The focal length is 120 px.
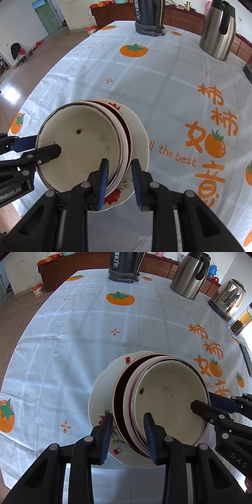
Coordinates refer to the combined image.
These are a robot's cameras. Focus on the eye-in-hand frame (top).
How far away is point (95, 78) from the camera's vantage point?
286 millimetres

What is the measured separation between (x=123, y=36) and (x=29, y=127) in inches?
18.56

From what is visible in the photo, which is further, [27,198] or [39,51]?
[39,51]

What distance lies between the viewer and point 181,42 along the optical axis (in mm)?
341

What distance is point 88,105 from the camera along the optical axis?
0.130 meters

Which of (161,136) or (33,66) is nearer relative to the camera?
(161,136)

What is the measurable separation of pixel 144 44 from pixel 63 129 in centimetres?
37.7

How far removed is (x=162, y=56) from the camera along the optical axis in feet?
0.985

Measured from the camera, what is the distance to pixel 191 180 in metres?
0.164

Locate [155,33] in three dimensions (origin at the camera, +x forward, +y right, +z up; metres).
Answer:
(0.356, 0.121, 0.369)

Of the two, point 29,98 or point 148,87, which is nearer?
point 148,87

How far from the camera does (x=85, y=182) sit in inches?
2.95

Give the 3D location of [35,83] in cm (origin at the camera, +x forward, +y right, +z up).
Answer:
(176.6, -178.4, 89.8)

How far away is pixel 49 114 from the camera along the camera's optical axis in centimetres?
25.8

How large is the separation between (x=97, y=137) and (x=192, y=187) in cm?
17.8

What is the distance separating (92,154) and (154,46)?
380mm

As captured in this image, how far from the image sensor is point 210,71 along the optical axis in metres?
0.264
